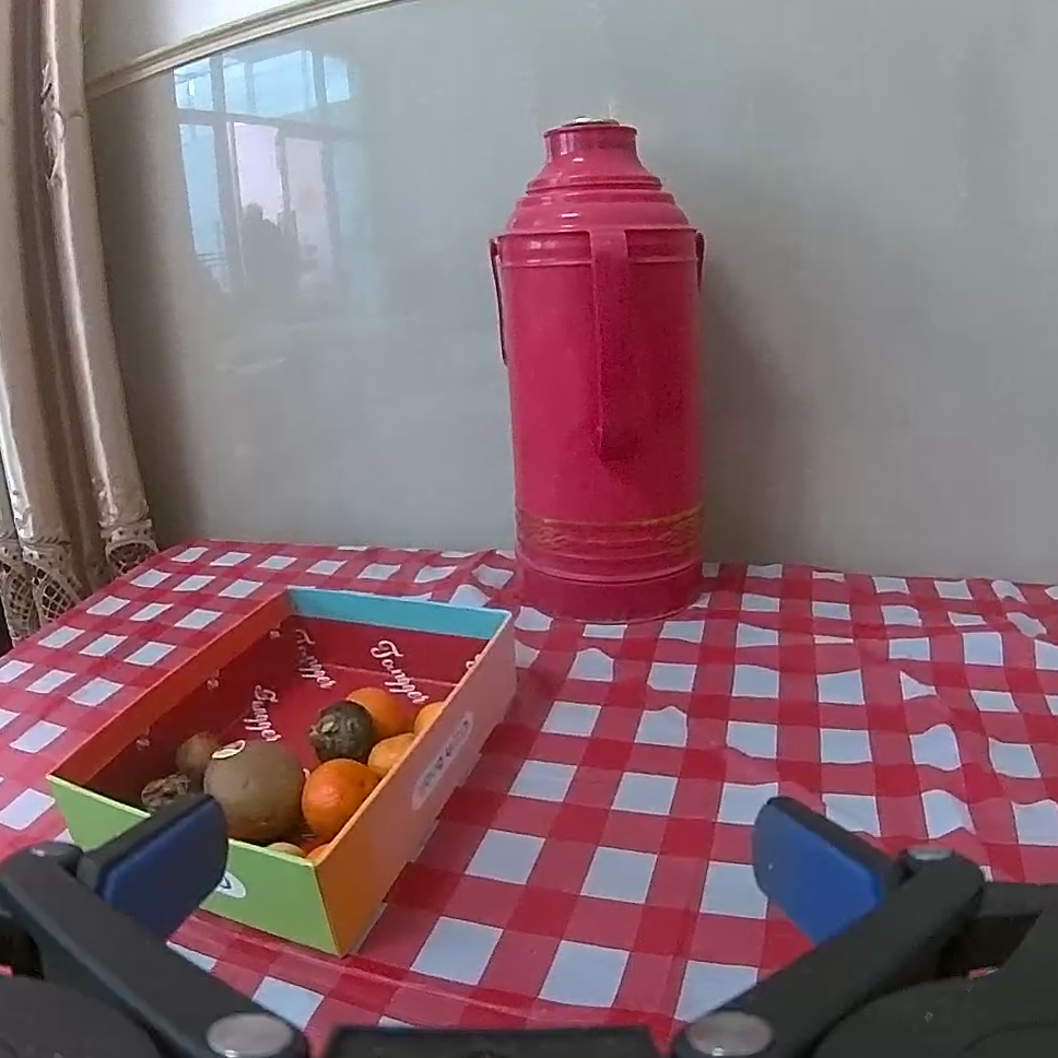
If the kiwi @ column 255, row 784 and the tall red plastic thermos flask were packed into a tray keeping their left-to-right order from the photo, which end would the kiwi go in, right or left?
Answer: Left.
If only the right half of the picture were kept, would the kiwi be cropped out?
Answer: Yes.
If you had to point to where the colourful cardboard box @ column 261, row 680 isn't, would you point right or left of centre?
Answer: Right.
